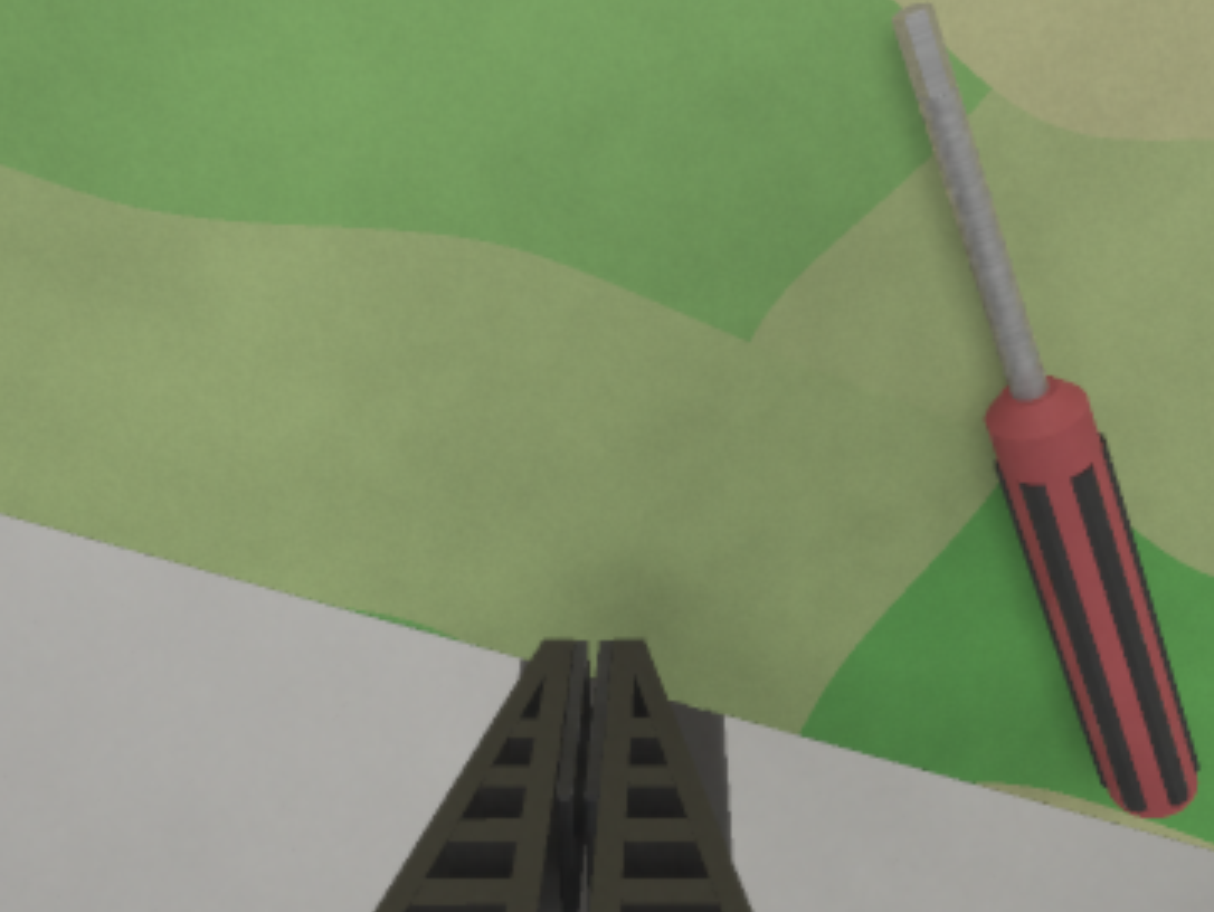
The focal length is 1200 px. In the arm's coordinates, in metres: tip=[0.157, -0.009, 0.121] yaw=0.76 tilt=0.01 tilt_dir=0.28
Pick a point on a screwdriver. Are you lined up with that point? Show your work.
Screwdriver: at (1061, 487)
Where the gripper would land: (609, 519)
Gap right in the picture ≈ 0.058 m
Gap up in the picture ≈ 0.014 m
Picture right, in the arm's axes = (cos(yaw), sin(yaw)) = (cos(0.76), sin(0.76)) = (0.725, 0.689)
Picture up, in the arm's axes = (-sin(yaw), cos(yaw)) = (-0.689, 0.725)
Move = gap right × picture right + gap up × picture up = 0.058 × (0.725, 0.689) + 0.014 × (-0.689, 0.725) = (0.032, 0.050) m
New position = tip + move = (0.157, -0.009) + (0.032, 0.050) = (0.189, 0.041) m
Length of the move = √(0.032² + 0.050²) = 0.059 m
Lined up (within 0.02 m)? 0.059 ≥ 0.02, so no
